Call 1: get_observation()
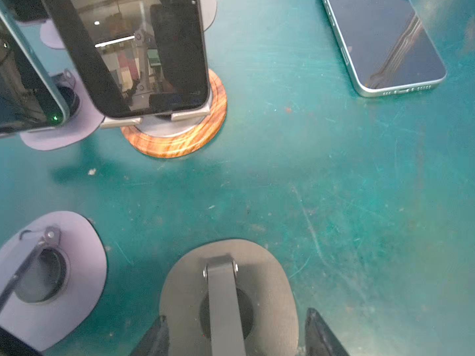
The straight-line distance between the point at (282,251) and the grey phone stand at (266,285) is 2.4 cm.
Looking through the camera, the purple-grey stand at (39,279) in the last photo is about 13.8 cm away.
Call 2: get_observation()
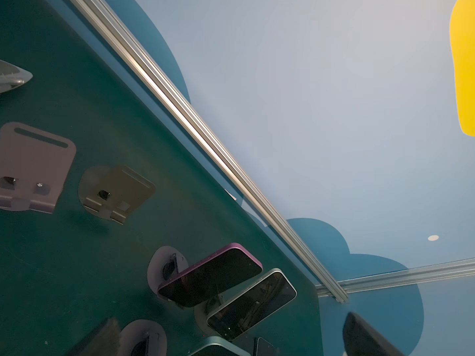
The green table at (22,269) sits 22.7 cm from the camera.
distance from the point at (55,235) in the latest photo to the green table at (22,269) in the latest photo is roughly 4.5 cm
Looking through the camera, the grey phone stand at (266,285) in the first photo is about 13.5 cm away.
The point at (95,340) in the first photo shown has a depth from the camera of 12.6 cm.
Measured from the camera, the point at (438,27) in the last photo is 34.6 cm away.
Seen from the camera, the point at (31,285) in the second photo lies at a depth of 22.7 cm.
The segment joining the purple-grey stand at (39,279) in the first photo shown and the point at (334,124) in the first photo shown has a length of 23.6 cm.
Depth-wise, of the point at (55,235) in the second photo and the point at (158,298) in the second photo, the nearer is the point at (55,235) in the second photo.
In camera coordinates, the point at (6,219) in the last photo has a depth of 23.5 cm.
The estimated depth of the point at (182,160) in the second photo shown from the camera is 50.6 cm.
